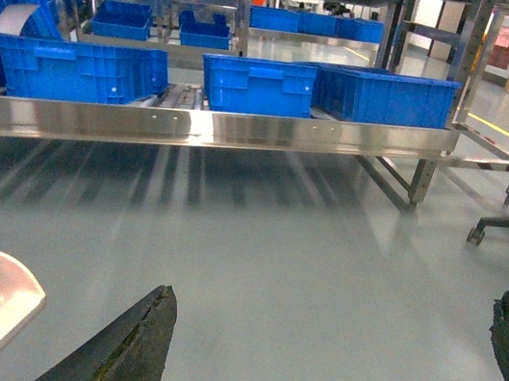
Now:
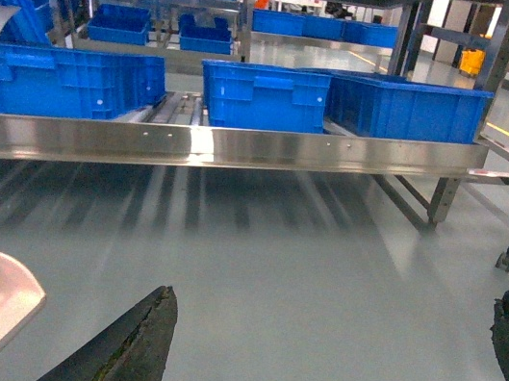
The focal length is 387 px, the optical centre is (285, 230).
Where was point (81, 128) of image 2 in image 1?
[96, 111]
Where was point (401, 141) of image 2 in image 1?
[379, 126]
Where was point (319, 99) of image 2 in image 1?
[307, 88]
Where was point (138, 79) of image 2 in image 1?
[145, 70]
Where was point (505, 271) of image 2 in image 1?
[475, 245]
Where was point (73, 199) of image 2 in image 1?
[86, 179]
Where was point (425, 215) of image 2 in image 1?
[406, 197]
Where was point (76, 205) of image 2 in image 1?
[89, 184]
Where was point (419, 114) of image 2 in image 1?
[397, 102]
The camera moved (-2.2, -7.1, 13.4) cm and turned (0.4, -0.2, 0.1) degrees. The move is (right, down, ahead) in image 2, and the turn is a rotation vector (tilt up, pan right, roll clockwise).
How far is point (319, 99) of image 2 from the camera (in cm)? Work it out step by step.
Same point in image 1: (307, 88)
Lens distortion: small
Corrected for the turn = (307, 88) rotated by (-0.4, 0.2, -0.1) degrees = (308, 91)
Shift in x = 308 − 319 = -11 px
Pixels from centre = 308 − 285 = 23 px
Depth = (focal length × move right − pixels from centre × move ahead) / shift = (387 × (-2.2) − 23 × 13.4) / (-11) = (-851.4 − 308.2) / (-11) = -1159.6 / (-11) = 105.4 cm
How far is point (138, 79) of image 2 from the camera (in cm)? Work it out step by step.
Same point in image 1: (145, 70)
Lens distortion: small
Corrected for the turn = (145, 70) rotated by (-0.4, 0.2, -0.1) degrees = (147, 74)
Shift in x = 147 − 138 = 9 px, too small to triangulate
Depth by eye ≈ 126.7 cm
